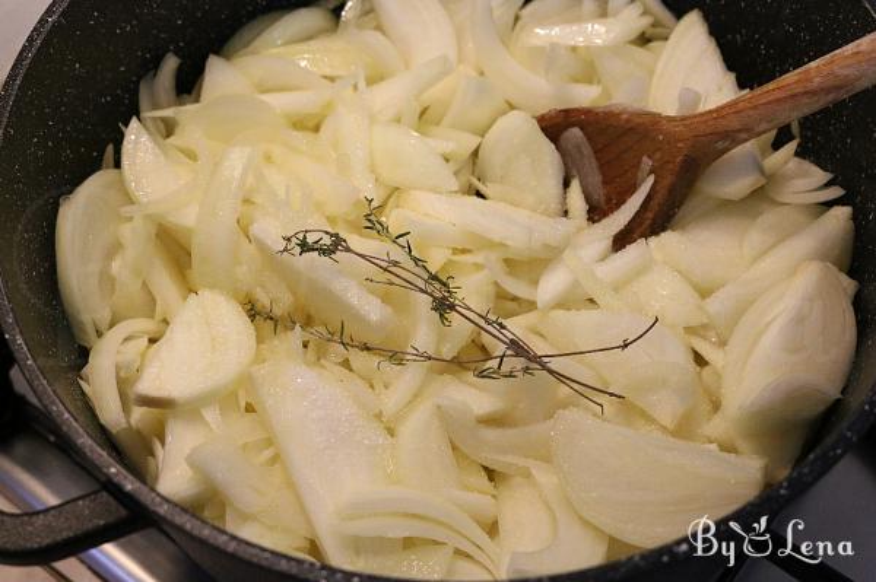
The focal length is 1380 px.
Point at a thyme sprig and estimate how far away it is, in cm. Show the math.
Location: (441, 307)
Edge pixels: (283, 237), (622, 397)
Span in the image = √((622 − 283)² + (397 − 237)²) = 375 px
Actual span ≈ 11.5 cm
Depth = focal length × actual span ÷ span in the image = 1380 × 11.5 ÷ 375 = 42.3 cm
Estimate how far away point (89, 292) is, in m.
0.434
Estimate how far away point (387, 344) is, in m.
0.433
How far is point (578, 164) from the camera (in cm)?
48.2
